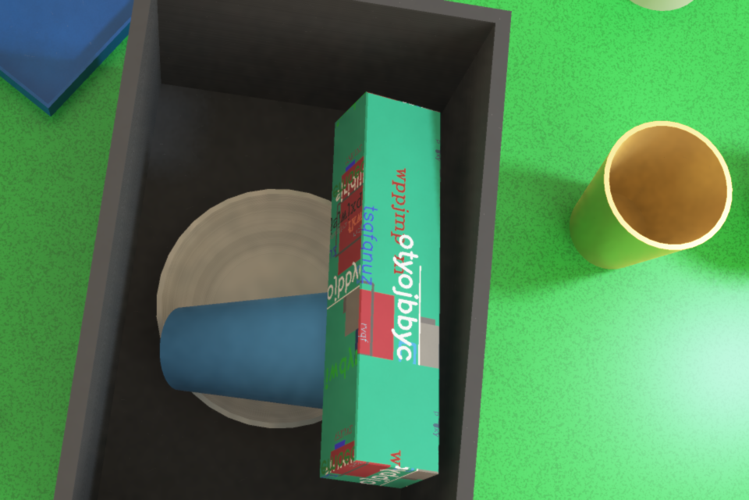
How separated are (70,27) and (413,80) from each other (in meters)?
0.232

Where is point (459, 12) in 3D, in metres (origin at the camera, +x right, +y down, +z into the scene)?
(0.046, -0.128, 0.669)

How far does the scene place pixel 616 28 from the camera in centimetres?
87.2

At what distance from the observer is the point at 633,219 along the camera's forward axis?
83.5 centimetres

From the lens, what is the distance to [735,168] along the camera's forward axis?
0.860m

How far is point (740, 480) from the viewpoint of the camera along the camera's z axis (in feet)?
2.653

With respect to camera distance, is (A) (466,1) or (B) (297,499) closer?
(B) (297,499)

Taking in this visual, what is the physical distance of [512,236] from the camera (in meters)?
0.824

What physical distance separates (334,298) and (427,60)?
0.167 meters

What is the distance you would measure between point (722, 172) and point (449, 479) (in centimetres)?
26.1

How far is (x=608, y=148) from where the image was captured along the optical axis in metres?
0.849

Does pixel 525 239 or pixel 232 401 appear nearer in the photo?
pixel 232 401

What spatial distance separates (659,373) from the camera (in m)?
0.817

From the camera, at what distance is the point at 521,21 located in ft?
2.827

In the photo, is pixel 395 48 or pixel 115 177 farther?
pixel 395 48

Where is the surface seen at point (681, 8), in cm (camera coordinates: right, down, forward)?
(21.9, -17.2, 88.3)

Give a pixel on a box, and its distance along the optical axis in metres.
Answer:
(383,296), 0.627 metres

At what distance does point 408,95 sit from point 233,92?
0.383 feet
